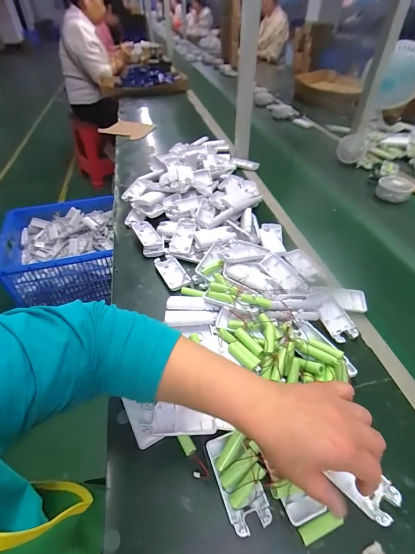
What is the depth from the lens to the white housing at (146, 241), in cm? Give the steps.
Edge pixels: (141, 221), (157, 257)
Real span parallel to the image plane ≈ 8.9 cm
Apparent span = √((157 - 141)² + (257 - 221)²) = 39 px
Focal length ≈ 280 px
Distance = focal length × real span / apparent span = 280 × 8.9 / 39 = 63.9 cm
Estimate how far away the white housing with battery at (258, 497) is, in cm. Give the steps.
Edge pixels: (217, 437), (250, 536)
Real span parallel to the image plane ≈ 12.1 cm
Apparent span = √((250 - 217)² + (536 - 437)²) = 104 px
Distance = focal length × real span / apparent span = 280 × 12.1 / 104 = 32.6 cm
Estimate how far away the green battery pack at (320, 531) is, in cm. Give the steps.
Edge pixels: (303, 542), (342, 518)
Real span parallel to the image plane ≈ 4.9 cm
Apparent span = √((342 - 303)² + (542 - 518)²) = 46 px
Distance = focal length × real span / apparent span = 280 × 4.9 / 46 = 29.8 cm
